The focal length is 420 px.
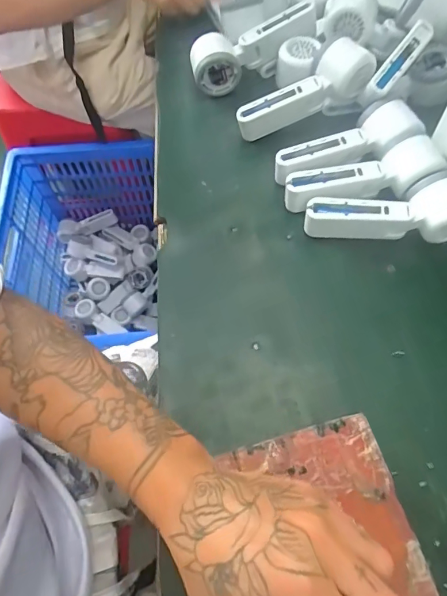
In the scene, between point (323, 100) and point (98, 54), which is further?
point (98, 54)

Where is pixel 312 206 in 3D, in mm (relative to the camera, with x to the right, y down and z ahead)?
(90, -94, 422)

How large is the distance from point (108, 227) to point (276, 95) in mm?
803

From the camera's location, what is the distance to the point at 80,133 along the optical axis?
95.0 cm

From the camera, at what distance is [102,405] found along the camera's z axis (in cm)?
29.8

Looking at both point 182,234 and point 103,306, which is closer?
point 182,234

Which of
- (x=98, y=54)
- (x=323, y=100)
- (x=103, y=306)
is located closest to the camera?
(x=323, y=100)

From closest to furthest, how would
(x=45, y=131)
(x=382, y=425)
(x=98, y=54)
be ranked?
(x=382, y=425), (x=98, y=54), (x=45, y=131)

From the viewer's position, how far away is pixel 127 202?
1.122m

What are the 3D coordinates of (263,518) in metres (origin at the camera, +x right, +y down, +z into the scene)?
(0.023, 0.125, 0.254)

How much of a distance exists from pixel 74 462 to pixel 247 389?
22.7 centimetres

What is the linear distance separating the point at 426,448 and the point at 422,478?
0.025 metres

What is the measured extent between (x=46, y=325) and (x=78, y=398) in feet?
0.220

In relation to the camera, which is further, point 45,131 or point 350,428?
point 45,131

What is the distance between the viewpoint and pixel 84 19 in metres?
0.752

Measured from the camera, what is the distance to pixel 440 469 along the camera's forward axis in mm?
367

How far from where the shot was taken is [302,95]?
0.461 m

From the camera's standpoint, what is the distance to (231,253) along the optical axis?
44.6cm

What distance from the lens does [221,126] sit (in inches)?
20.59

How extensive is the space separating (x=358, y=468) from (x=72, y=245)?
3.165ft

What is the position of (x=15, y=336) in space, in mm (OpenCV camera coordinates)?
(-155, 28, 316)

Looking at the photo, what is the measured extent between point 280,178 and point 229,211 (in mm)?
71

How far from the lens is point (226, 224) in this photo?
45.7cm
